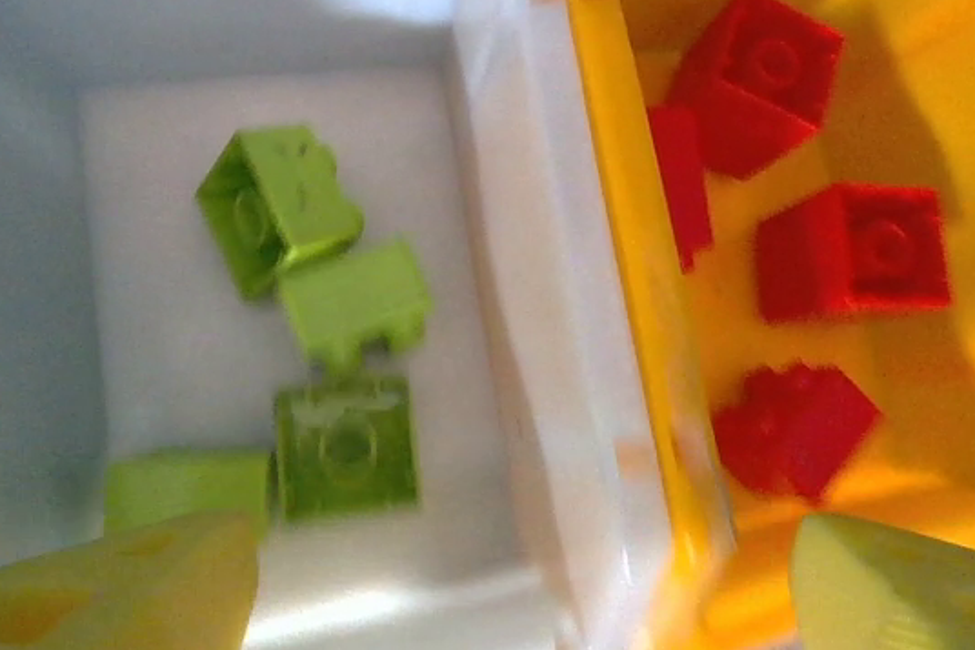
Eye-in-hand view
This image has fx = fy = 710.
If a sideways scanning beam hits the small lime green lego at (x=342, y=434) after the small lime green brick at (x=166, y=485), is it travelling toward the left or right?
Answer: Right
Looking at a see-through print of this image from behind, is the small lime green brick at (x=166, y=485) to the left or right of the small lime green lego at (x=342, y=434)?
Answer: Right
